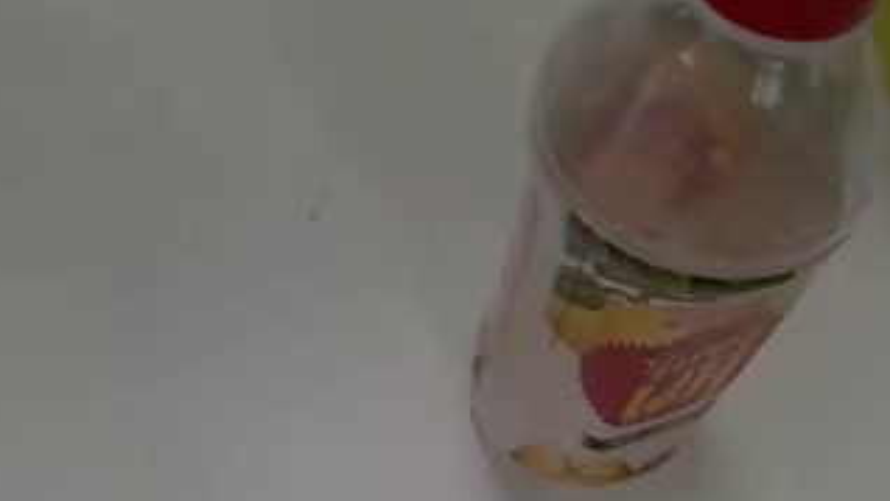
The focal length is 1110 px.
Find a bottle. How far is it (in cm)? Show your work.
Location: (684, 163)
Opposite edges: (532, 100), (871, 176)
Size in pixels = √((871 − 532)² + (176 − 100)²) = 347 px
Real size ≈ 6.2 cm
Depth = focal length × real size / size in pixels = 1110 × 6.2 / 347 = 19.8 cm
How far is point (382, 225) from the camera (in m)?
0.351
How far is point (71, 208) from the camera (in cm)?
34.1
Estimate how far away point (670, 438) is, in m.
0.279
